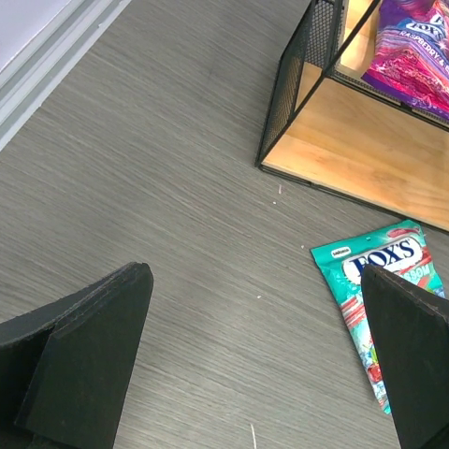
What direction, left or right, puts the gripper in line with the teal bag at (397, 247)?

right

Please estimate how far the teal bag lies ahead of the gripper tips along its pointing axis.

around 153 mm

